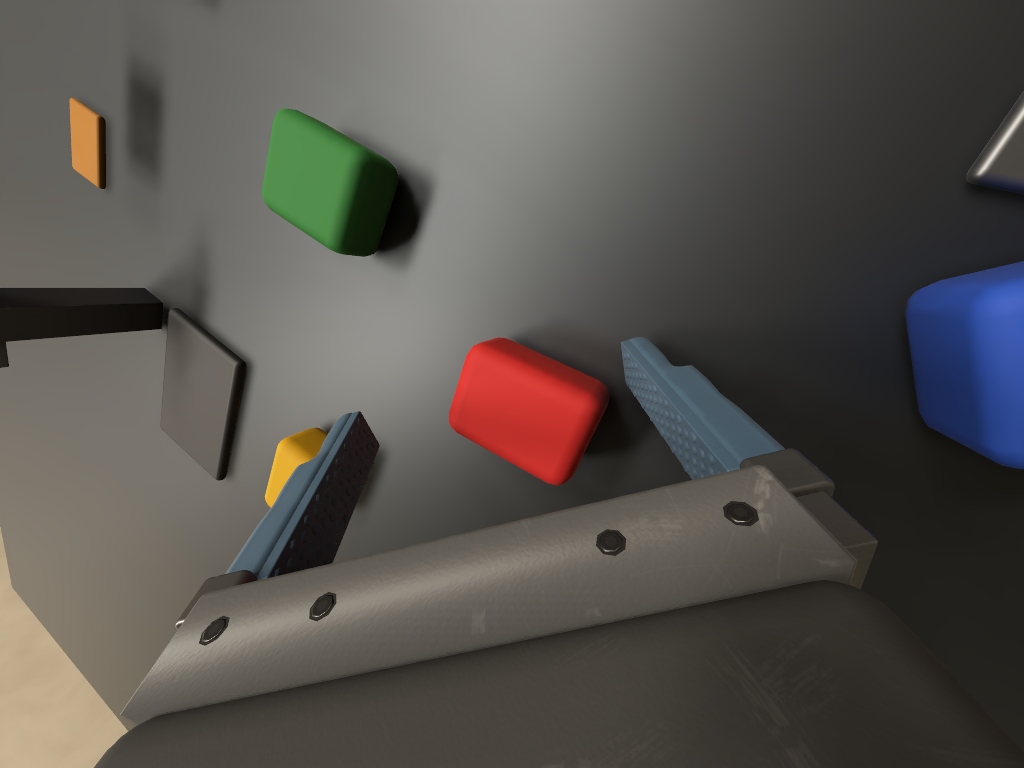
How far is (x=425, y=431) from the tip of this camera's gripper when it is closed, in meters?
0.075

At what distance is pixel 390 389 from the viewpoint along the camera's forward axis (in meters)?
0.214

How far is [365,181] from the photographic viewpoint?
0.159 metres

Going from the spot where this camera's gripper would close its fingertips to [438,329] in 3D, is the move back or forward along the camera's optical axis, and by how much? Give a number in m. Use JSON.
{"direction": "forward", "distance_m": 0.037}

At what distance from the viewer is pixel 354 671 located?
53 millimetres

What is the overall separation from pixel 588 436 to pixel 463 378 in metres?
0.057

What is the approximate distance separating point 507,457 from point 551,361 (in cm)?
4.6

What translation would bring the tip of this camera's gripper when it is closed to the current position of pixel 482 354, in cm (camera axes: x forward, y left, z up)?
(-0.6, 0.4, 1.7)

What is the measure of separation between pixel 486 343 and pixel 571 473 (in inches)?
2.54

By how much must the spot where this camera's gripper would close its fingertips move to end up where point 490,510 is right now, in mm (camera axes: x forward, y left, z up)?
(53, 4, -67)

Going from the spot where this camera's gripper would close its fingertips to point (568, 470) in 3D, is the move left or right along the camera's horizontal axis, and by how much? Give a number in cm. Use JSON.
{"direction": "right", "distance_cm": 3.1}

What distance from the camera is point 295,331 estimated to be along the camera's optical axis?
0.233m

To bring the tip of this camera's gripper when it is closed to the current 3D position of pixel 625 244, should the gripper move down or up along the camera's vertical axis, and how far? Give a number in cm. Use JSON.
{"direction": "up", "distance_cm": 6.2}

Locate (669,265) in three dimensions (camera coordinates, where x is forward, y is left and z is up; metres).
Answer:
(0.143, -0.062, 0.047)

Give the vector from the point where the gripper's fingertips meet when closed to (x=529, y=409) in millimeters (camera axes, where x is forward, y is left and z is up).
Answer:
(-10, -15, -5)

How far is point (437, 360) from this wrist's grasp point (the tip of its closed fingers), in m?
0.056

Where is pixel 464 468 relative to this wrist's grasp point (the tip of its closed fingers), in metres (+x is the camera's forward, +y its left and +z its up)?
(0.053, 0.019, -0.043)

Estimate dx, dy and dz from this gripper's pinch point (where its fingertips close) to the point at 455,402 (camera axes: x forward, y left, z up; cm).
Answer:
(0.4, 1.7, -0.3)

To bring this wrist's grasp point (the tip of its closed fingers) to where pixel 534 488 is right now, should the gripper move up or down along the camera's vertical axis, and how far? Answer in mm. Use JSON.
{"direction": "down", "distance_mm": 50}

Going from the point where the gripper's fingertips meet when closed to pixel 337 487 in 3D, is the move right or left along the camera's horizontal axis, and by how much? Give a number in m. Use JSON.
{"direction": "left", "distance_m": 0.052}
